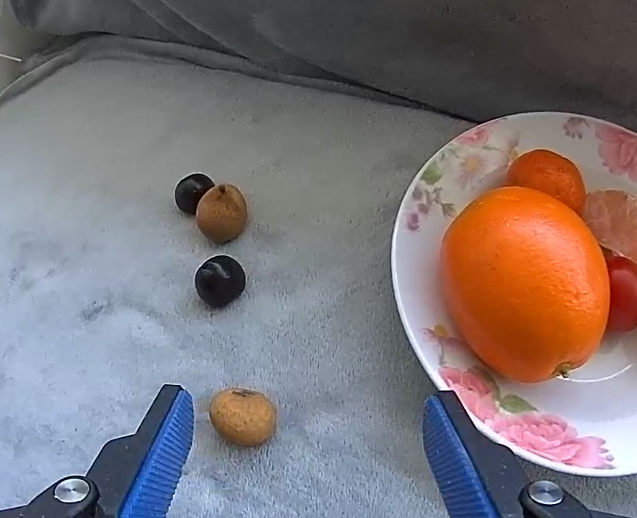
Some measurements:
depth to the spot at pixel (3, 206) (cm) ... 31
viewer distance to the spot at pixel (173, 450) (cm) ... 9
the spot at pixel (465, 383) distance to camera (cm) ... 17
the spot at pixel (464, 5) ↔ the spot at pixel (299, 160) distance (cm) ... 13
